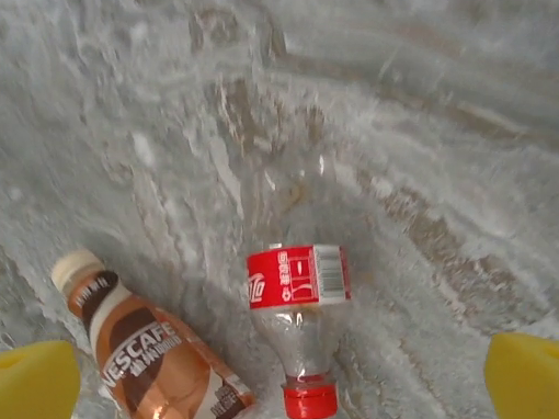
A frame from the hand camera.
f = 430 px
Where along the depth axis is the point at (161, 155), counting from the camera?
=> That's 33.5 cm.
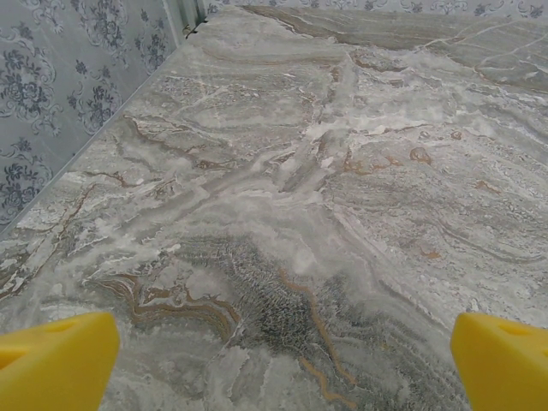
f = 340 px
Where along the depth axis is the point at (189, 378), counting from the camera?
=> That's 14.5 cm.
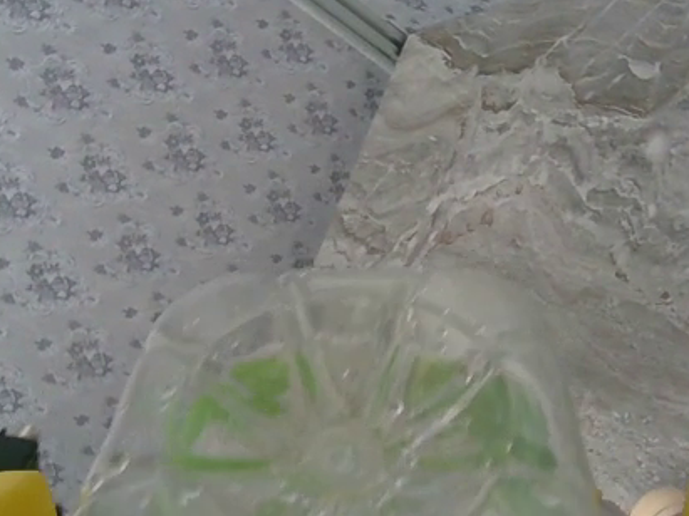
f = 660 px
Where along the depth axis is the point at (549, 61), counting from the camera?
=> That's 53.6 cm.
